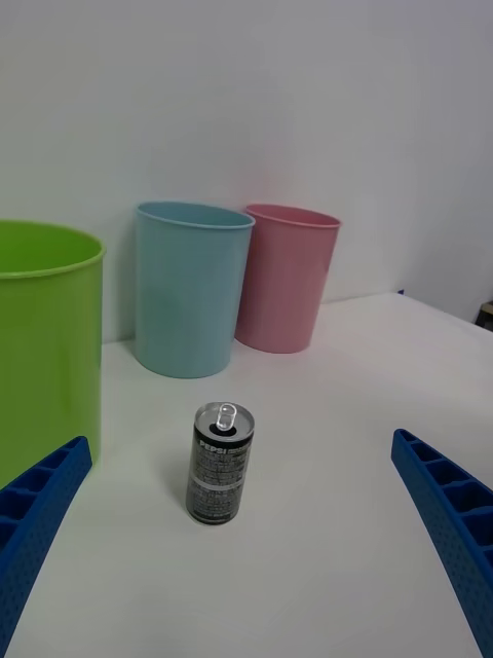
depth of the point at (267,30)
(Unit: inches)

23.1 inches.

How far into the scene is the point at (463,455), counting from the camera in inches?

19.6 inches.

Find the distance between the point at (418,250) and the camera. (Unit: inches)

42.3 inches.

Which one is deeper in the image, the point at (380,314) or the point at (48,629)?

The point at (380,314).

